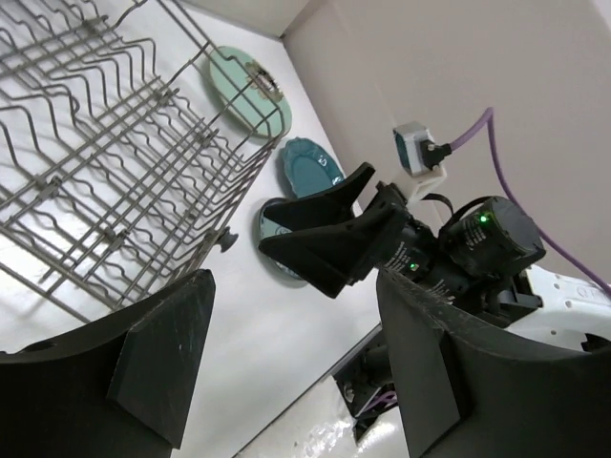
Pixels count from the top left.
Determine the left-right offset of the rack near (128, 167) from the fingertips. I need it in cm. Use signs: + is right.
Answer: -21.9
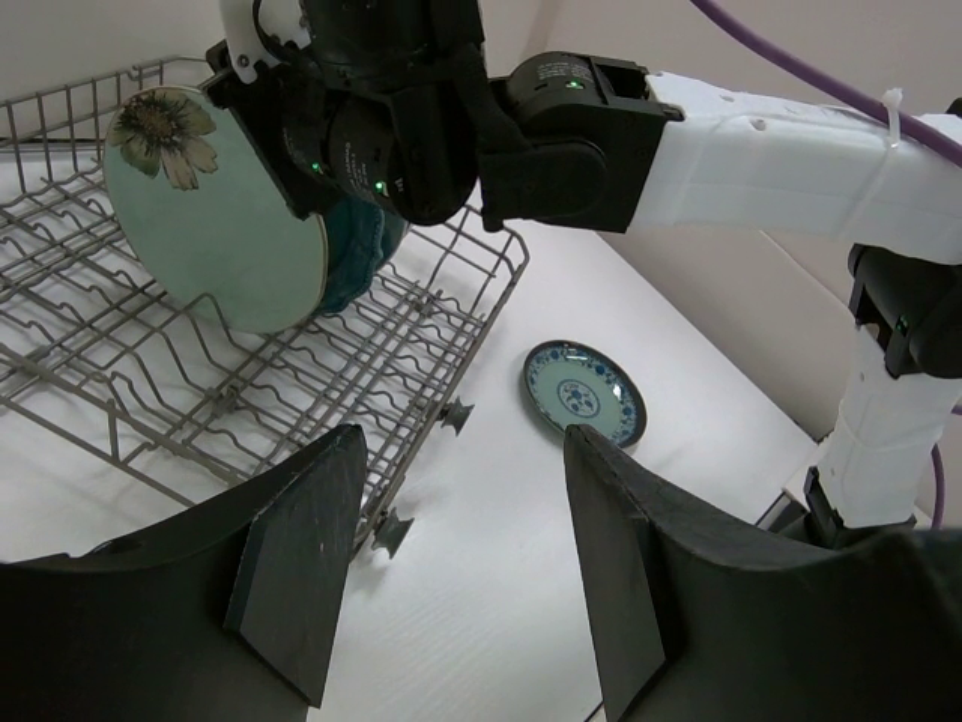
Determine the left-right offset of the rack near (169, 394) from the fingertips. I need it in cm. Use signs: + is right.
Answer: -24.4
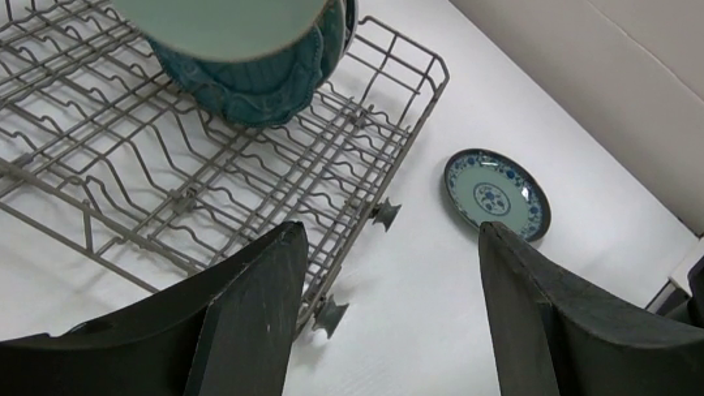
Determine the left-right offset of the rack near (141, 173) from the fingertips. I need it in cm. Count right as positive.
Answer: -24.7
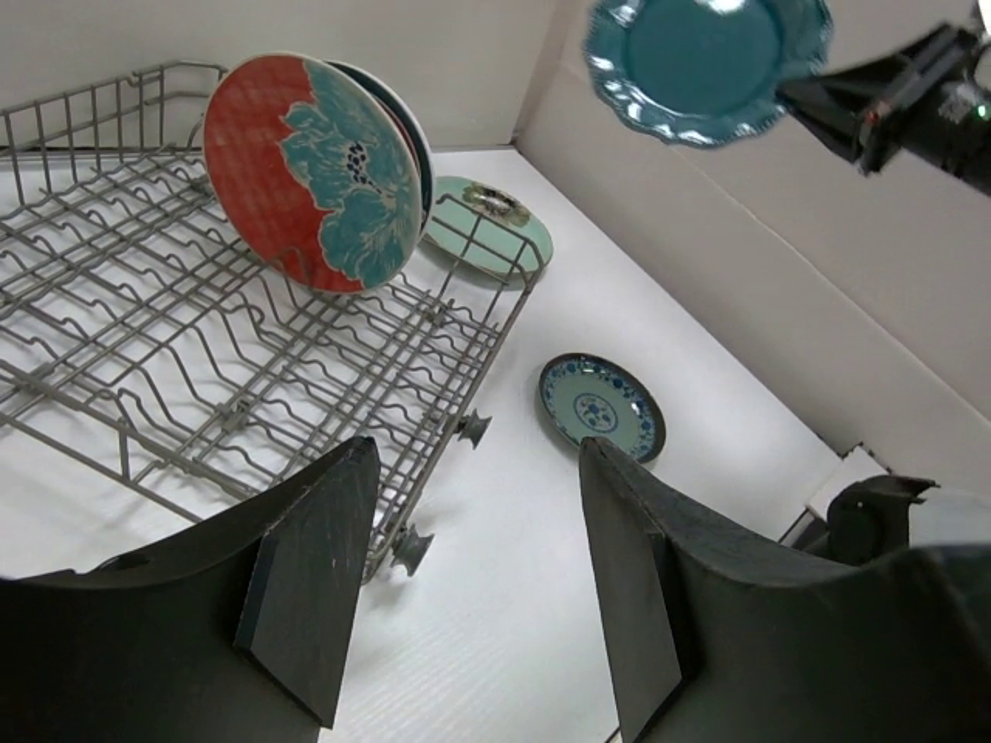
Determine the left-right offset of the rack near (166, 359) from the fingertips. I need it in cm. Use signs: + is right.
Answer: -26.5
